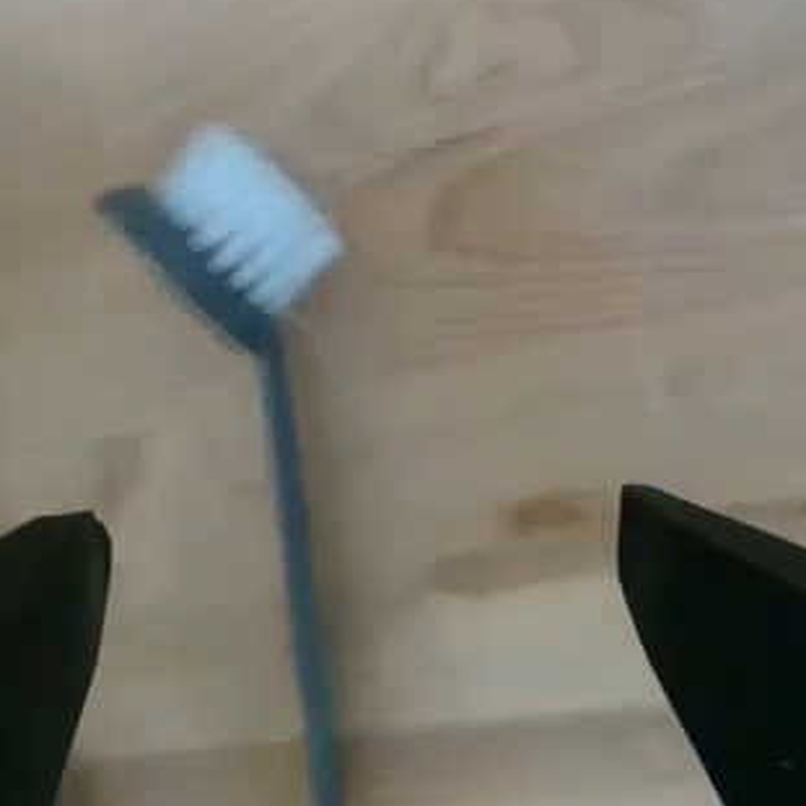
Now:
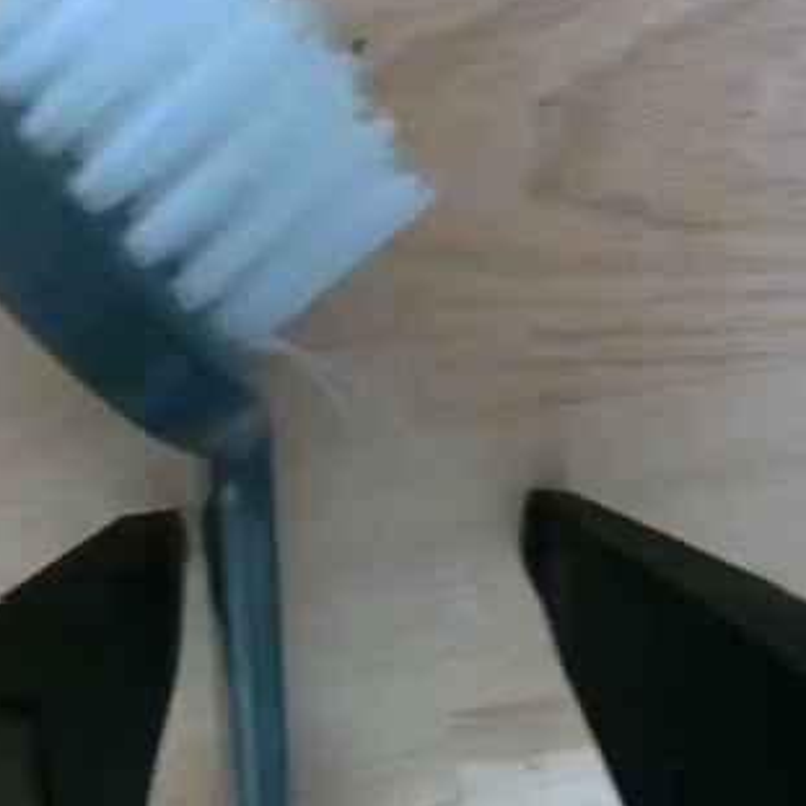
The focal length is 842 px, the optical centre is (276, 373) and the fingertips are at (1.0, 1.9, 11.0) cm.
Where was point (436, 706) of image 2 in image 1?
[417, 555]
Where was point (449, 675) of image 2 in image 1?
[422, 534]
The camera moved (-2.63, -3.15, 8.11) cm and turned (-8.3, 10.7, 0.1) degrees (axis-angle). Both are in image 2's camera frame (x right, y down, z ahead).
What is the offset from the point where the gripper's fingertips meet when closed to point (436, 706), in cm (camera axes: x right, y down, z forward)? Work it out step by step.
In image 1: (417, 555)
Lens distortion: small
With the camera's turn undone = (417, 555) rotated by (8.3, -10.7, -0.1) degrees = (257, 428)
Parallax in y = 428 - 706 = -278 px
Pixels from centre = 428 - 373 = 55 px
Depth = (focal length * move down - pixels from centre * move ahead) / parallax = (842 * (-3.15) - 55 * 8.11) / (-278) = (-2652.3 - 446.05) / (-278) = -3098.35 / (-278) = 11.1 cm
Right of the camera = (x - centre x) * depth / focal length = (436 - 276) * 11.1 / 842 = 2.1 cm
Down from the camera = (y - centre y) * depth / focal length = (706 - 373) * 11.1 / 842 = 4.4 cm
From the fingertips = (right, down, depth) - fingertips = (2.1, 4.4, 11.1) - (1.0, 1.9, 11.0) = (1.1, 2.5, 0.1) cm
Between the fingers? no
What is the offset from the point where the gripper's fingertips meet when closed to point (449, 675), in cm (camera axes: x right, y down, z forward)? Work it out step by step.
In image 1: (422, 534)
Lens distortion: small
With the camera's turn undone = (422, 534) rotated by (8.3, -10.7, -0.1) degrees = (262, 408)
Parallax in y = 408 - 675 = -267 px
Pixels from centre = 408 - 373 = 35 px
Depth = (focal length * move down - pixels from centre * move ahead) / parallax = (842 * (-3.15) - 35 * 8.11) / (-267) = (-2652.3 - 283.85) / (-267) = -2936.15 / (-267) = 11.0 cm
Right of the camera = (x - centre x) * depth / focal length = (449 - 276) * 11.0 / 842 = 2.3 cm
Down from the camera = (y - centre y) * depth / focal length = (675 - 373) * 11.0 / 842 = 3.9 cm
From the fingertips = (right, down, depth) - fingertips = (2.3, 3.9, 11.0) - (1.0, 1.9, 11.0) = (1.3, 2.0, 0.0) cm
Between the fingers? no
